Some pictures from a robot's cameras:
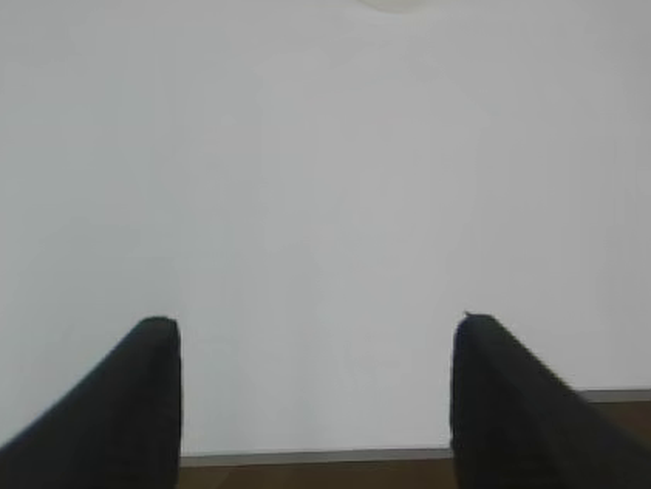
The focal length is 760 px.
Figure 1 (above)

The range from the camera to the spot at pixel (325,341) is 375 millimetres.
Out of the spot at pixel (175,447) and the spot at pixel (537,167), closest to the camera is the spot at pixel (175,447).
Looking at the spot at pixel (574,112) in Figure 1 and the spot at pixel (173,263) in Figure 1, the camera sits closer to the spot at pixel (173,263) in Figure 1.
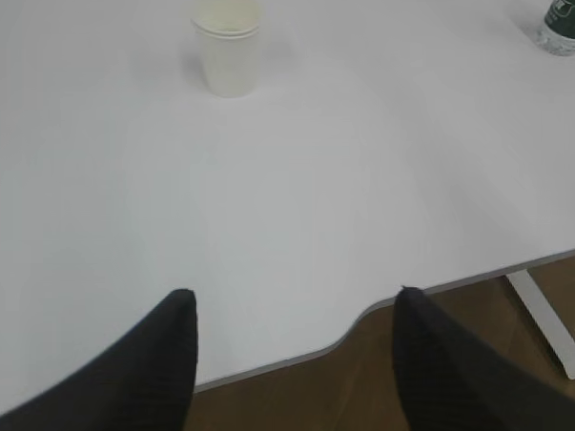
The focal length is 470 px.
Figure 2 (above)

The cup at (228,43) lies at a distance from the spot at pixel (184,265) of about 216 millimetres.
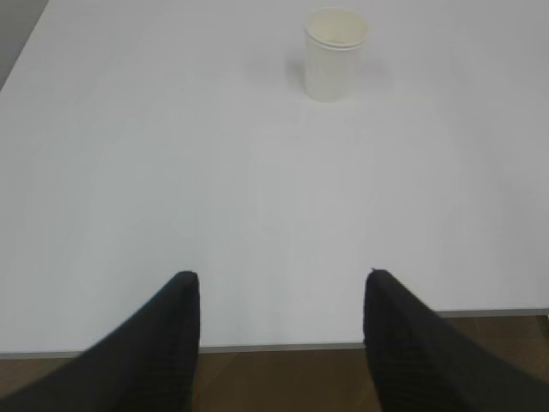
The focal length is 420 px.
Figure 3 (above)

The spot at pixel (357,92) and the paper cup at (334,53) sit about 81 millimetres from each other.
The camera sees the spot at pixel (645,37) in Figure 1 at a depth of 502 millimetres.
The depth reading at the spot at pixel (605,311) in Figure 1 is 394 millimetres.
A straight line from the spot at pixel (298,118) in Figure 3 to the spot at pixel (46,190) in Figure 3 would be 276 millimetres long.
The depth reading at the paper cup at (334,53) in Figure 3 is 456 millimetres.
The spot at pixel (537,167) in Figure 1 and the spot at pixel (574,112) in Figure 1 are 53 millimetres apart.
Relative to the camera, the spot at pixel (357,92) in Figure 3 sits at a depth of 523 millimetres.
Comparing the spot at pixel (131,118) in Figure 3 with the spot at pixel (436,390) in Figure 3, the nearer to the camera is the spot at pixel (436,390) in Figure 3.
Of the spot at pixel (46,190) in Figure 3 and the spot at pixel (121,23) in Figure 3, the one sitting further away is the spot at pixel (121,23) in Figure 3.
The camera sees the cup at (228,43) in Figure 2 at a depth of 446 millimetres.
